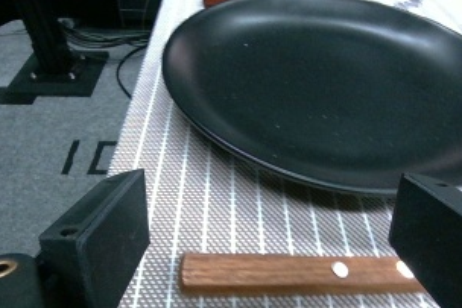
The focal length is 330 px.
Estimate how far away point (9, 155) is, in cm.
101.2
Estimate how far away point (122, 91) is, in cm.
124.4
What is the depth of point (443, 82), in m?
0.221
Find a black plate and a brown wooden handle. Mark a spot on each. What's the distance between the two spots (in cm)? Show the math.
Black plate: at (333, 85), depth ≈ 21.8 cm
Brown wooden handle: at (240, 275), depth ≈ 12.3 cm
Offset across the image ≈ 11.6 cm
Depth offset = 21.8 − 12.3 = 9.5 cm
Total distance = √(offset across the image² + depth offset²) = √(11.6² + 9.5²) = 15.0 cm
